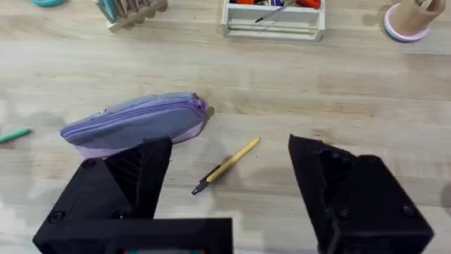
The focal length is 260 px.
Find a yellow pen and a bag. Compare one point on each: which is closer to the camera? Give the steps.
Yellow pen: at (225, 166), depth ≈ 43.4 cm
Bag: at (137, 120), depth ≈ 37.1 cm
Depths: 37.1 < 43.4
Closer: bag
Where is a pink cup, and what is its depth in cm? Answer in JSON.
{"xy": [409, 17], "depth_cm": 44.2}
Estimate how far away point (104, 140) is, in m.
0.399
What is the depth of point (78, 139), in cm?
38.5
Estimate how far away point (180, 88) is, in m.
0.480
